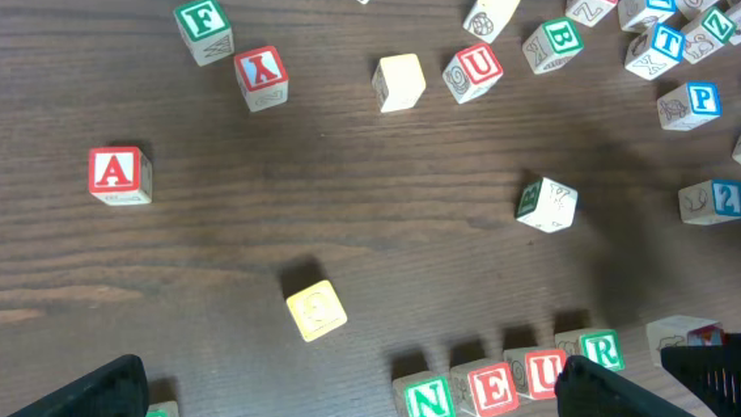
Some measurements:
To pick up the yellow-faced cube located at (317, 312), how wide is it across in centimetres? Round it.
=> ~3 centimetres.
